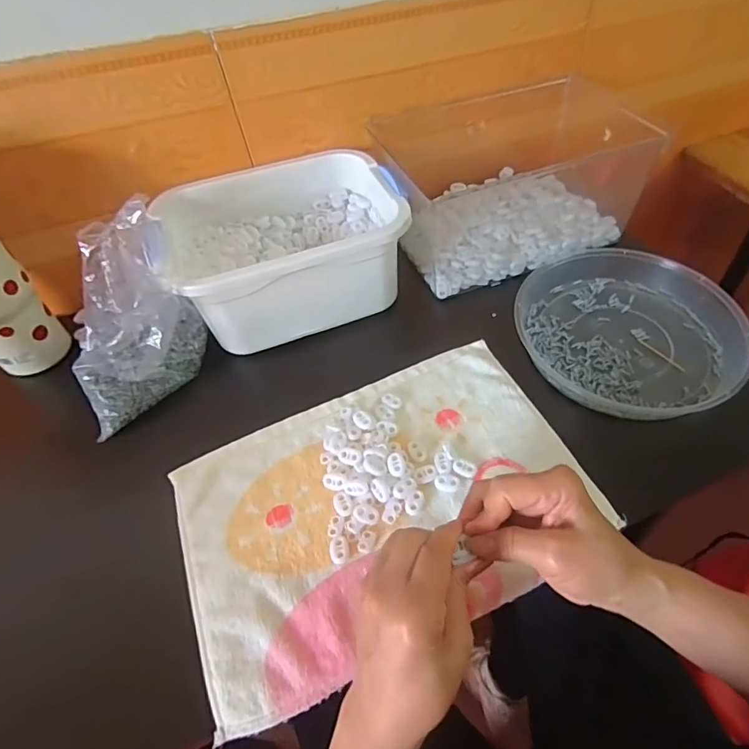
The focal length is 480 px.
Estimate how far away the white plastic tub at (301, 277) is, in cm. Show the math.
Edges: (173, 282), (409, 206)
Physical size ≈ 28.2 cm
Size in pixels = √((409 - 173)² + (282 - 206)²) = 248 px
Distance = focal length × physical size / size in pixels = 480 × 28.2 / 248 = 54.6 cm
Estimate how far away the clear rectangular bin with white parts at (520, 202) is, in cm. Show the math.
Edges: (410, 208), (668, 137)
Physical size ≈ 34.4 cm
Size in pixels = √((668 - 410)² + (208 - 137)²) = 268 px
Distance = focal length × physical size / size in pixels = 480 × 34.4 / 268 = 61.6 cm
